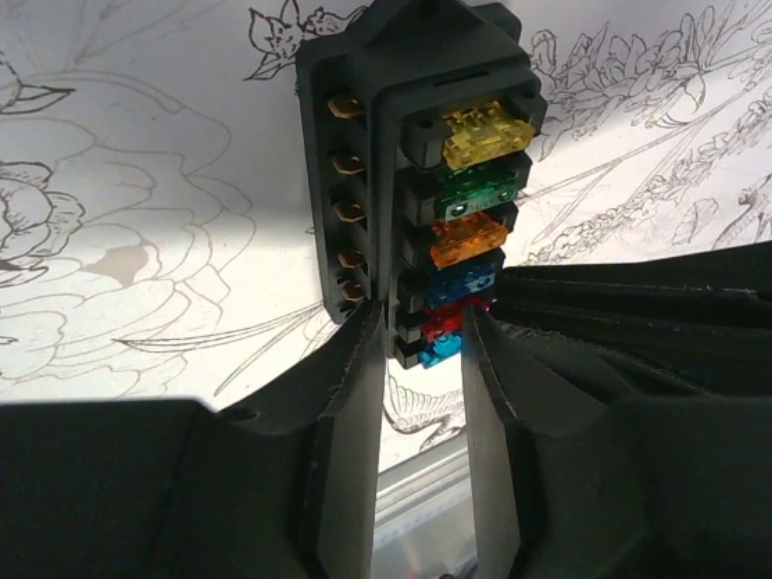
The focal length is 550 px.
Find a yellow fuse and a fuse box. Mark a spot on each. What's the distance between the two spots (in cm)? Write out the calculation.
Yellow fuse: pixel (489, 133), depth: about 10.7 cm
Fuse box: pixel (424, 107), depth: about 10.1 cm
Gap across the image: about 1.3 cm
Depth gap = 10.7 - 10.1 = 0.6 cm
Total distance = sqrt(gap across the image^2 + depth gap^2) = sqrt(1.3^2 + 0.6^2) = 1.4 cm
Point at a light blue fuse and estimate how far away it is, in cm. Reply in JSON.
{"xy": [446, 346], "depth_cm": 16.3}
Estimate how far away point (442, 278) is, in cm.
13.8
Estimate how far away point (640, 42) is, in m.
0.166
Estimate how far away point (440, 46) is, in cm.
11.1
